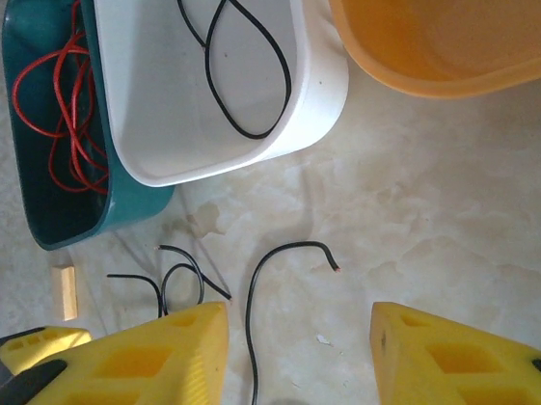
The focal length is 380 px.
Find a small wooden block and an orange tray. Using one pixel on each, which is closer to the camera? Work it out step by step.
Small wooden block: at (64, 275), depth ≈ 42.8 cm
Orange tray: at (446, 19), depth ≈ 18.6 cm
Comparison: 18.6 < 42.8
Closer: orange tray
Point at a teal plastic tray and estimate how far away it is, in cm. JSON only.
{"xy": [62, 217], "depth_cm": 35.9}
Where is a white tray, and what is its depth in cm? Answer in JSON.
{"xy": [174, 137], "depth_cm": 28.0}
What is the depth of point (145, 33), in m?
0.28
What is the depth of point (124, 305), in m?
0.38
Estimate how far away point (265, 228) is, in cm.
26.5
